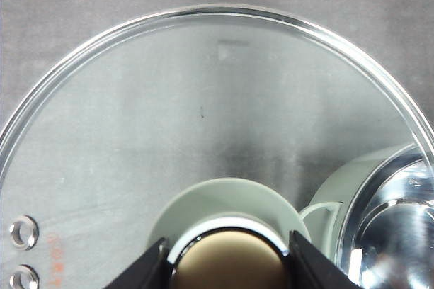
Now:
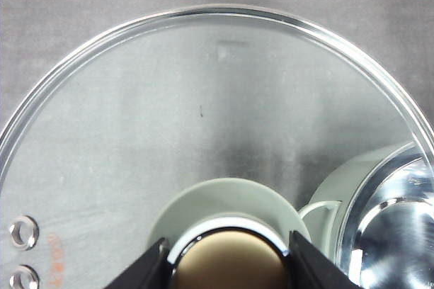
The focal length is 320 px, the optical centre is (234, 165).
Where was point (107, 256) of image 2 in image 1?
[107, 257]
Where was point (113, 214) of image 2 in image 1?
[114, 214]
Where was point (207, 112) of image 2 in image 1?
[208, 113]
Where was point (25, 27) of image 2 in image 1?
[27, 28]
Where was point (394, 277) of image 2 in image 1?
[395, 278]
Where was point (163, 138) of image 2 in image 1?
[163, 139]
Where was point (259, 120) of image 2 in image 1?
[260, 121]
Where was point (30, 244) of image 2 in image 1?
[30, 244]
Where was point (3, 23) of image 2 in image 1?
[4, 24]
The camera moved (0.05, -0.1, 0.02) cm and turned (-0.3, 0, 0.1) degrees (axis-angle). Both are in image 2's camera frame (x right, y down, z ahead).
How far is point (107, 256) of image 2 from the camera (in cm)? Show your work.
In image 1: (107, 257)
Lens distortion: small
Corrected for the turn = (107, 257) rotated by (0.3, 0, -0.1) degrees = (107, 255)
Disparity in y = 255 - 256 = -1 px, too small to triangulate
Depth ≈ 38.8 cm
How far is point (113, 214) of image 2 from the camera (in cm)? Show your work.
In image 1: (114, 214)
Lens distortion: small
Corrected for the turn = (114, 214) rotated by (0.3, 0, -0.1) degrees = (114, 212)
Disparity in y = 212 - 214 = -2 px, too small to triangulate
Depth ≈ 39.7 cm
